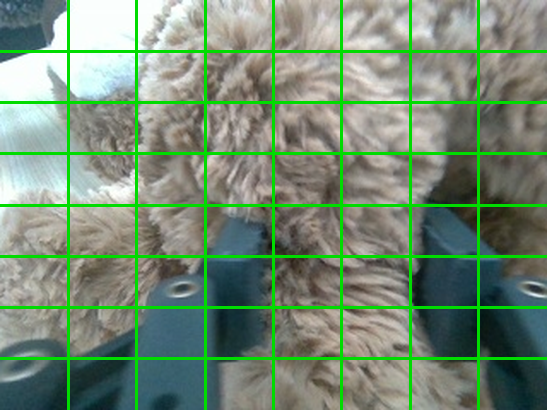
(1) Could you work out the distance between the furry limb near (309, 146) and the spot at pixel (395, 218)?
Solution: approximately 0.024 m
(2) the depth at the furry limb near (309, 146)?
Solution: approximately 0.078 m
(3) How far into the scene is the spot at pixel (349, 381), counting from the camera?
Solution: approximately 0.073 m
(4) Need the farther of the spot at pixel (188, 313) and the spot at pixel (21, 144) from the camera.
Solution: the spot at pixel (21, 144)
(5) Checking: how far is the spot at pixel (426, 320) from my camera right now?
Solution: approximately 0.079 m
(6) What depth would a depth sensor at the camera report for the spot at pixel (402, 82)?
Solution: approximately 0.079 m
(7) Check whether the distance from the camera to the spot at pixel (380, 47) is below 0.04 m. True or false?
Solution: false
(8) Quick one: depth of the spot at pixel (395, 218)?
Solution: approximately 0.077 m
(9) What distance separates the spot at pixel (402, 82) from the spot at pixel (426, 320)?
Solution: approximately 0.052 m
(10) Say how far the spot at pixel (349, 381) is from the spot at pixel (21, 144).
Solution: approximately 0.302 m
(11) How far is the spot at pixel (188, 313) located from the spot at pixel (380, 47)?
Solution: approximately 0.065 m
